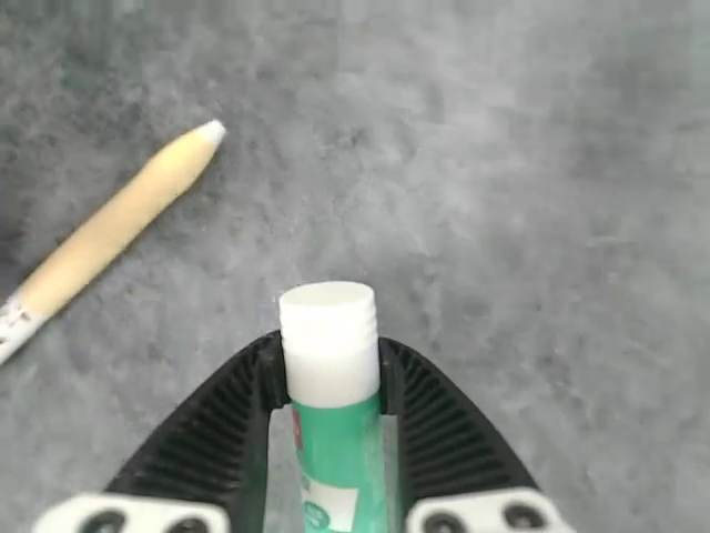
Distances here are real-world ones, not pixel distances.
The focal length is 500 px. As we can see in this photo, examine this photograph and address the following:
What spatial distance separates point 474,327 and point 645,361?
6.3 cm

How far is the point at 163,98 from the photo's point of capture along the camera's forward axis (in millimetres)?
138

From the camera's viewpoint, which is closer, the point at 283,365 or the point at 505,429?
the point at 283,365

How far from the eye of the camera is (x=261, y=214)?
147mm

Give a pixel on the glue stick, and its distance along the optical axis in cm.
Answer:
(330, 376), 10.9 cm

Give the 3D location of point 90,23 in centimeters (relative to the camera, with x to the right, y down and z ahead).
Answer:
(-6.8, -6.2, 13.3)

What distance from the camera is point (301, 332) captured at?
0.109 metres

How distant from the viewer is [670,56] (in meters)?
0.153

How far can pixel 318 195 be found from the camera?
0.149m

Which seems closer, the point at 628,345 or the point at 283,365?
the point at 283,365

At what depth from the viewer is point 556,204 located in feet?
0.519

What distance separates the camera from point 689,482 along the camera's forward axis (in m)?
0.185

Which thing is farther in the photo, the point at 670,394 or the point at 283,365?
the point at 670,394

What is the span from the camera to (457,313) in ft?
0.529

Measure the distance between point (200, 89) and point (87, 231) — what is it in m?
0.049

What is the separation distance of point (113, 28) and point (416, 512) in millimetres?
136

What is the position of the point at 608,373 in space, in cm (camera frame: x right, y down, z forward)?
(8.8, 3.8, 17.2)

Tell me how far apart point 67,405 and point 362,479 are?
3.66 inches
